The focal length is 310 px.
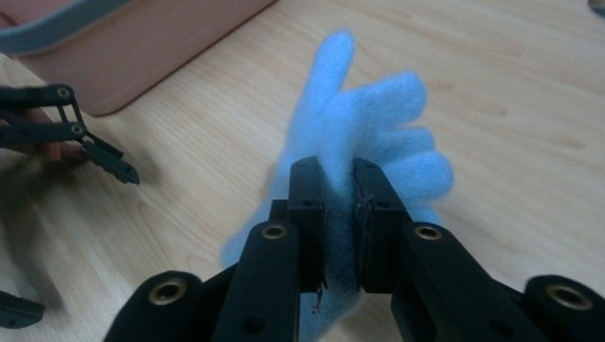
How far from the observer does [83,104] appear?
25.2 centimetres

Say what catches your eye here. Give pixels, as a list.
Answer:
- blue glove (371, 128)

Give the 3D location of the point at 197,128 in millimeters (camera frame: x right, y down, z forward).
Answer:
(-84, -34, 250)

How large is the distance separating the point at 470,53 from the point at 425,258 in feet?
0.843

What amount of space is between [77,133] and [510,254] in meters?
0.263

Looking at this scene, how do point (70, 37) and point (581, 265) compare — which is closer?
point (581, 265)

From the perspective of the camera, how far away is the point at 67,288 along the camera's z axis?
196 millimetres

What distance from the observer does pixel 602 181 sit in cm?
19.1

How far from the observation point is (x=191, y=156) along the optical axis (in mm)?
237

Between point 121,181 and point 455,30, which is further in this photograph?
point 455,30

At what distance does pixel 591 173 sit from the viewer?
19.5 centimetres

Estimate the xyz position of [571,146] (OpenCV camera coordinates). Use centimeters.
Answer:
(18.0, -1.6, 20.6)

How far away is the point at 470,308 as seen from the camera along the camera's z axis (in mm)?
49

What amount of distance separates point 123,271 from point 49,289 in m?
0.049

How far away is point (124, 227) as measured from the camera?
0.213 metres

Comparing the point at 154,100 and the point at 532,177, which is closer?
the point at 532,177

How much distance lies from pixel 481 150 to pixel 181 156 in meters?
0.217

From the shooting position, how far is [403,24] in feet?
0.943
